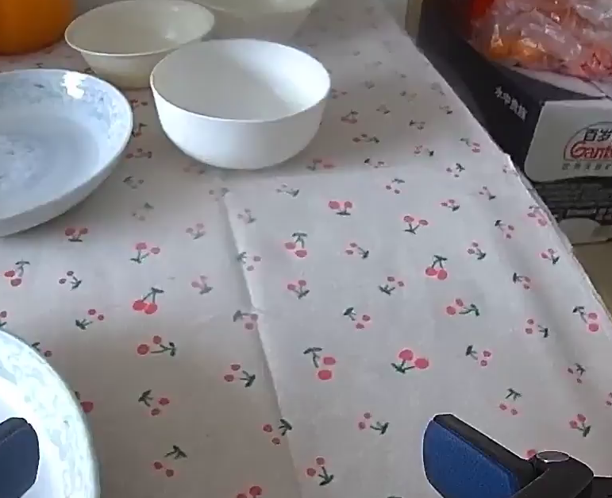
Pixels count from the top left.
Prompt: How much further from the camera does point x=209, y=58 appear to be than point x=348, y=221?
Response: 5.1 centimeters.

Prompt: Point x=232, y=55 vs point x=302, y=295, which is nearer the lens?
Response: Point x=302, y=295.

Prompt: Give the depth of point x=74, y=113 relative to the camera.
Response: 37.9 centimeters.

Prompt: What's the z-distance of point x=355, y=145 from the camera?
Response: 39.2 centimeters.

Prompt: What depth would a depth sensor at the camera report for point x=483, y=209?
Response: 34.9 centimeters.

Prompt: Any idea how far point x=232, y=55 is from point x=348, y=221?
Response: 14.9 centimeters.

Prompt: how far is it point x=483, y=209 to point x=302, y=295
Response: 13.2 centimeters.

